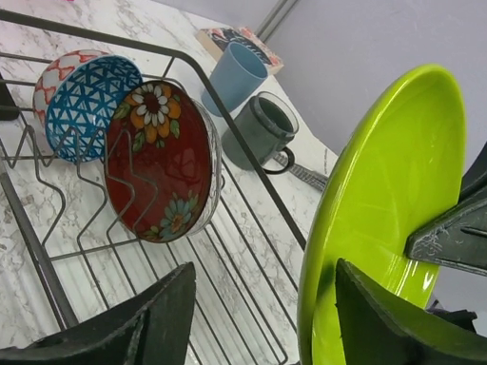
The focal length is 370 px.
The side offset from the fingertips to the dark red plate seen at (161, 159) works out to 106mm left.
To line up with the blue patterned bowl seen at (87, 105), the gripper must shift left.
